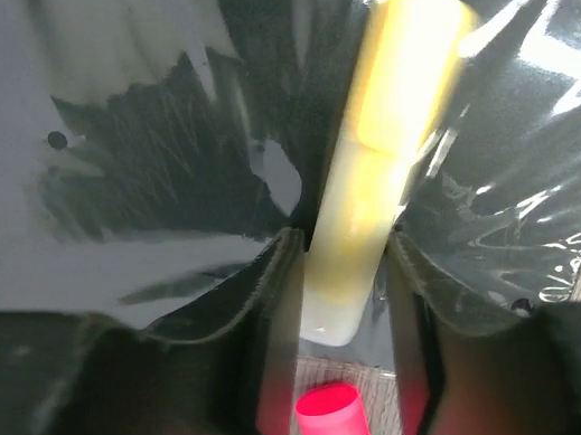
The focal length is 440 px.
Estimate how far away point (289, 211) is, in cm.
15.1
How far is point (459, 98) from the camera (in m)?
0.144
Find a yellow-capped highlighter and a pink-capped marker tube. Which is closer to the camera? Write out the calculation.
Yellow-capped highlighter: at (409, 60), depth ≈ 11.9 cm
Pink-capped marker tube: at (328, 412), depth ≈ 16.7 cm
Comparison: 11.9 < 16.7
Answer: yellow-capped highlighter
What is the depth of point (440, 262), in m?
0.163
